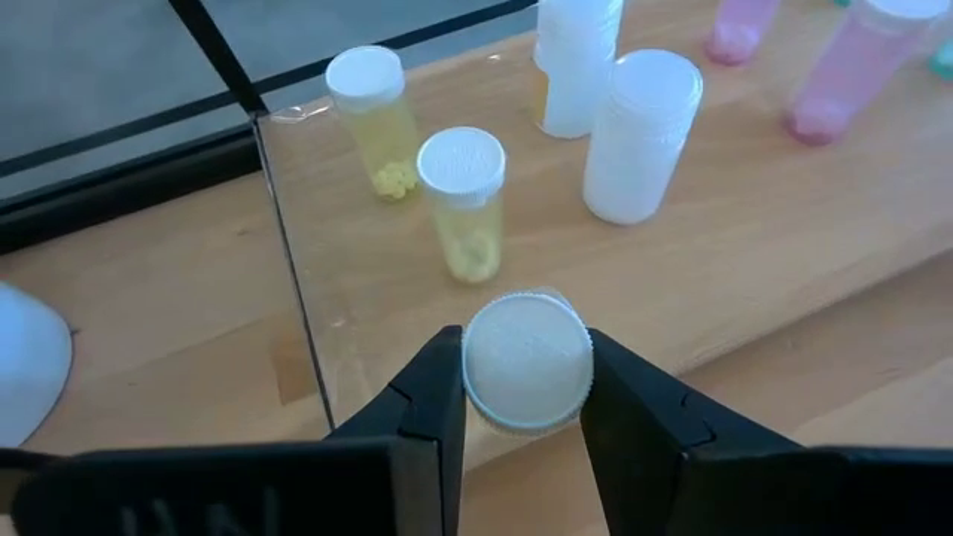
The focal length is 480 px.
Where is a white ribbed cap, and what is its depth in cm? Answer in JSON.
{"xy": [524, 358], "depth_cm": 9.5}
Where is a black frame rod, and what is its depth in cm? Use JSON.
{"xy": [294, 268], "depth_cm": 20.3}
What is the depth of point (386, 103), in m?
0.173
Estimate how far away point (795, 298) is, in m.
0.183
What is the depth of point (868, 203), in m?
0.200
